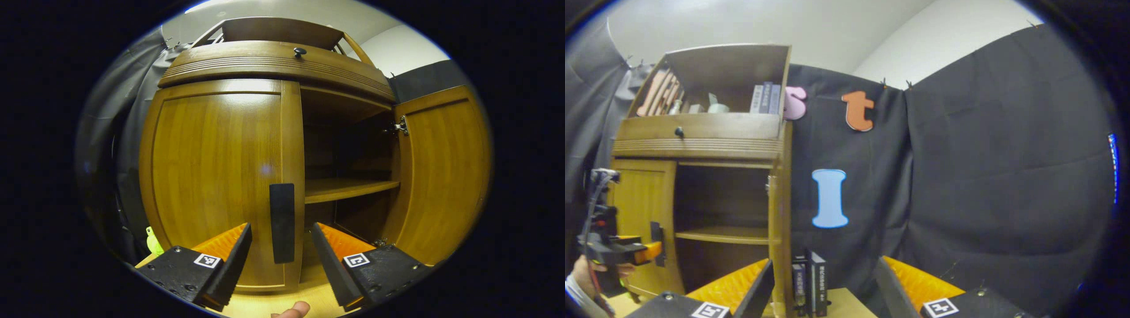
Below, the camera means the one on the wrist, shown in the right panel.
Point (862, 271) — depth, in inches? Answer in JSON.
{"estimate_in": 32.4}
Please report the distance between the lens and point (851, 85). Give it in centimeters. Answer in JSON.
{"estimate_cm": 117.7}
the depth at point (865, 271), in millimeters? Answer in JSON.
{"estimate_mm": 828}
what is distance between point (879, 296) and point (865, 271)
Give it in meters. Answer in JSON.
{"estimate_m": 0.233}
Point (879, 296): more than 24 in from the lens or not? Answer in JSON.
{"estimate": true}
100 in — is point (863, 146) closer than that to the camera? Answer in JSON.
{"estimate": true}
